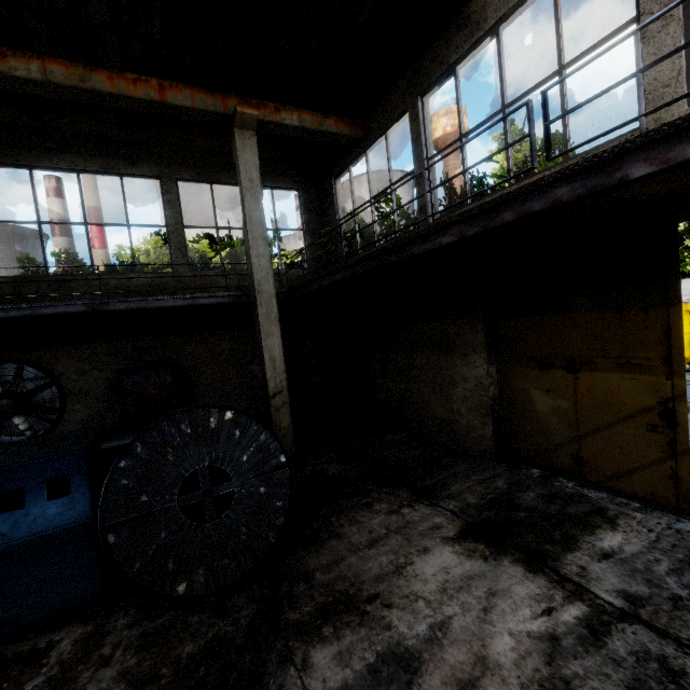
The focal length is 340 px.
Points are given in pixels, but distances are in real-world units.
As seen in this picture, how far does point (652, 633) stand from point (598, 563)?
887mm

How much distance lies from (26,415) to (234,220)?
2956 inches

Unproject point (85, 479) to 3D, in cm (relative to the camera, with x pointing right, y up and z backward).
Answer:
(-320, -166, -426)

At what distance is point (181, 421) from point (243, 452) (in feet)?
2.74

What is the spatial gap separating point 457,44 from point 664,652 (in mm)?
8746

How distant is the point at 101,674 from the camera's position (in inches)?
129

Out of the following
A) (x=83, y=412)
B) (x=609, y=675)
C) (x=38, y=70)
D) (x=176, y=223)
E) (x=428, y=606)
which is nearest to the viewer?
(x=609, y=675)

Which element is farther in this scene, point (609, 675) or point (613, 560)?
point (613, 560)

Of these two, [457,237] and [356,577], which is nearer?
[457,237]

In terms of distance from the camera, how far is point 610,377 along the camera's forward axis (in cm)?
510

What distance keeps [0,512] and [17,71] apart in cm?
699

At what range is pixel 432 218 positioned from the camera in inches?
293

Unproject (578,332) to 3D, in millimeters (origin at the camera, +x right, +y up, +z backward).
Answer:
(3660, 194, -5410)

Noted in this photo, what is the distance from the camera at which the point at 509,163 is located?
5.78 meters

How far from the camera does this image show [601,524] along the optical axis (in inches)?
181

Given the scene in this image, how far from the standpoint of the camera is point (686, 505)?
453 cm

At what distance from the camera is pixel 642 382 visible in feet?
15.7

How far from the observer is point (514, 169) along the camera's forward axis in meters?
13.0

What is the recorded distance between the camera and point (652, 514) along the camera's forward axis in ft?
15.3

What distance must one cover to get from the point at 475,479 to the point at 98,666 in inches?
220

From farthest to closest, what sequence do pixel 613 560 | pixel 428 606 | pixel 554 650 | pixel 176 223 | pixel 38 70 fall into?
1. pixel 176 223
2. pixel 38 70
3. pixel 613 560
4. pixel 428 606
5. pixel 554 650

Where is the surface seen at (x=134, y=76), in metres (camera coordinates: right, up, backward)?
(-4.05, 5.17, -6.62)

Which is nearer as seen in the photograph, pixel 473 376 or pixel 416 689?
pixel 416 689
